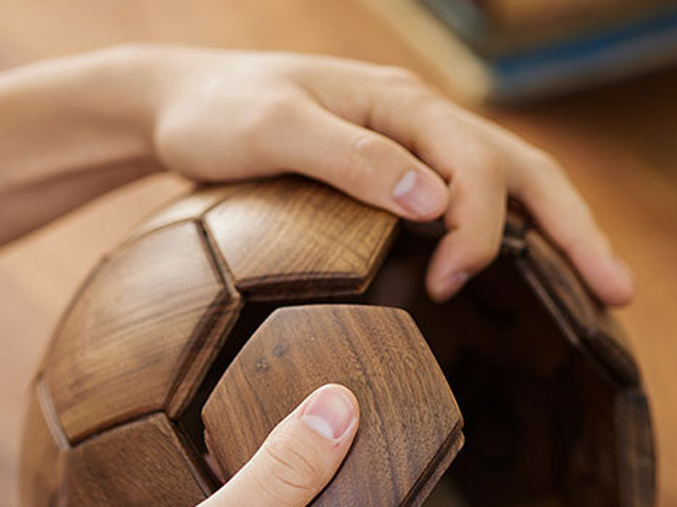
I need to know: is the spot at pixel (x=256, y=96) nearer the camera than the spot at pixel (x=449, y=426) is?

No

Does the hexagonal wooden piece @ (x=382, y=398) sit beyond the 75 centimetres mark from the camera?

No

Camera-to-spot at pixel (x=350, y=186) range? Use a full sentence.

From the lens, the spot at pixel (x=350, y=186) is about 56.7 centimetres away.

